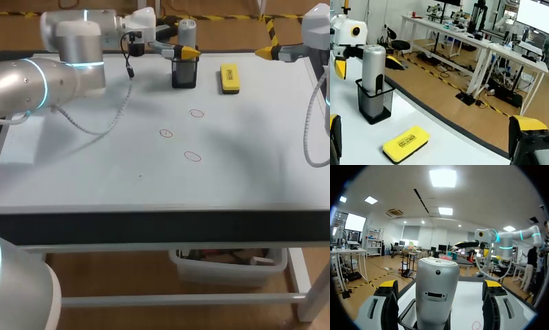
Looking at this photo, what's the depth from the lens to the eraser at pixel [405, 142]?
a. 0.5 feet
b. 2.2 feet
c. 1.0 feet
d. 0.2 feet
c
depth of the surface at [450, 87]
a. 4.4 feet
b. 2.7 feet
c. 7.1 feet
c
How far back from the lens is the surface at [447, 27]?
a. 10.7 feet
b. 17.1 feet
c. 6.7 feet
c
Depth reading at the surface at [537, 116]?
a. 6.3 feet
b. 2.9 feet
a
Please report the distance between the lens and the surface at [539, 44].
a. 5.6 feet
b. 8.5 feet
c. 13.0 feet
a
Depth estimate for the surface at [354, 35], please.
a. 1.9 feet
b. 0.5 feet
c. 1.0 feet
c
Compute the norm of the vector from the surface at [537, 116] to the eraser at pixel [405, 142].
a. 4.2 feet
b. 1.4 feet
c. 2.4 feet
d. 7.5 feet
d
